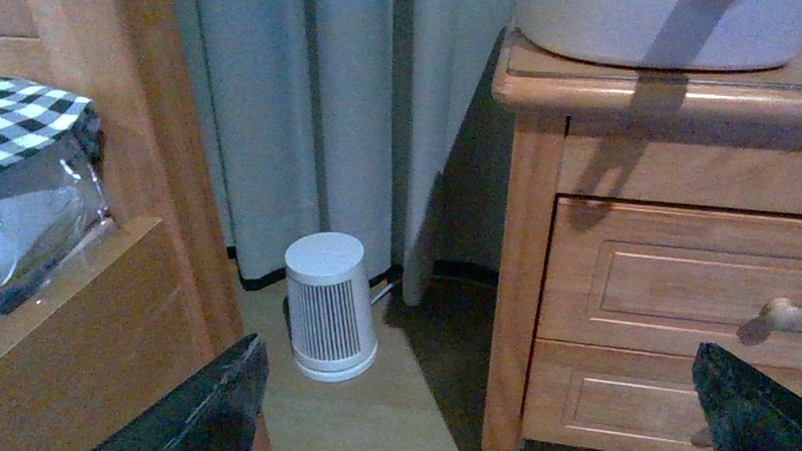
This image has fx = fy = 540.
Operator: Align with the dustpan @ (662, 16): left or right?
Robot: Right, I think.
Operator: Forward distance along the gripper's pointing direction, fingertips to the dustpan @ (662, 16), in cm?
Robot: Still 29.9 cm.
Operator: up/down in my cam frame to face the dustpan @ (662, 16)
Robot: Up from the camera's view.
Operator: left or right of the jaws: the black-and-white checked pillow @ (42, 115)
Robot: Going by the photo, left.
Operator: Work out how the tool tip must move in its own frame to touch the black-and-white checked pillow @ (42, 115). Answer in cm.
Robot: It's 25.1 cm left, 2.7 cm down and 25.1 cm forward in the gripper's frame.
